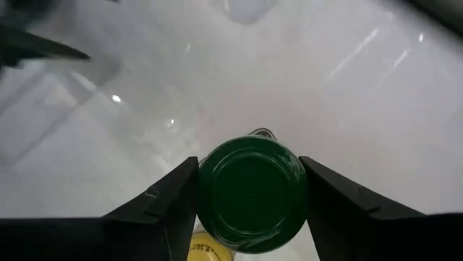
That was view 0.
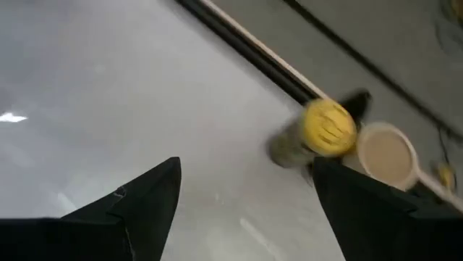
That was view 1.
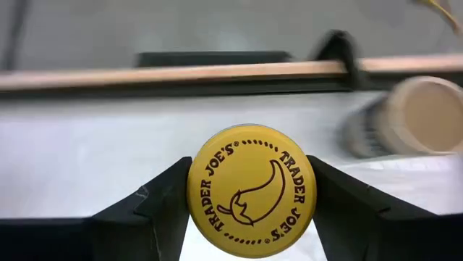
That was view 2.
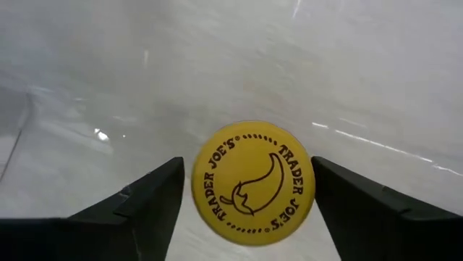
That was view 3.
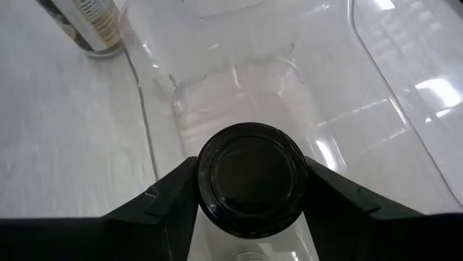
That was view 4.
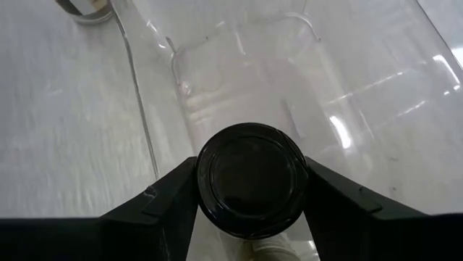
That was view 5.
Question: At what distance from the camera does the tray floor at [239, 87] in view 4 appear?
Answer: About 25.8 cm

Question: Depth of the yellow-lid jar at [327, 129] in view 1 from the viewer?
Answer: About 20.7 cm

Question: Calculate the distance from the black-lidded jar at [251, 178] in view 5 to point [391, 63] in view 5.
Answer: About 20.8 cm

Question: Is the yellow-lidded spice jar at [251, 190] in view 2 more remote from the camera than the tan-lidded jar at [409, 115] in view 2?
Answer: No

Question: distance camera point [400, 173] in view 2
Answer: About 27.7 cm

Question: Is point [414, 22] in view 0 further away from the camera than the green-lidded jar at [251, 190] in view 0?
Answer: Yes

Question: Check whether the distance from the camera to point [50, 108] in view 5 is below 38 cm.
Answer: Yes

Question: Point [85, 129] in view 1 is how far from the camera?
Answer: About 28.1 cm

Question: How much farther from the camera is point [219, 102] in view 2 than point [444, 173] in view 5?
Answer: 10.9 cm

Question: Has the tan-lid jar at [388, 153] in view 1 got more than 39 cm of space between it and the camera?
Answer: No

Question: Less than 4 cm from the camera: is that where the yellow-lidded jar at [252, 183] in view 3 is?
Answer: No

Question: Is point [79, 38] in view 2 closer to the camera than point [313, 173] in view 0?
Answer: No

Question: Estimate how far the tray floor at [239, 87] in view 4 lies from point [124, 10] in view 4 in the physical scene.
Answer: About 18.0 cm

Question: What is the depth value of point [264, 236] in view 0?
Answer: About 8.7 cm

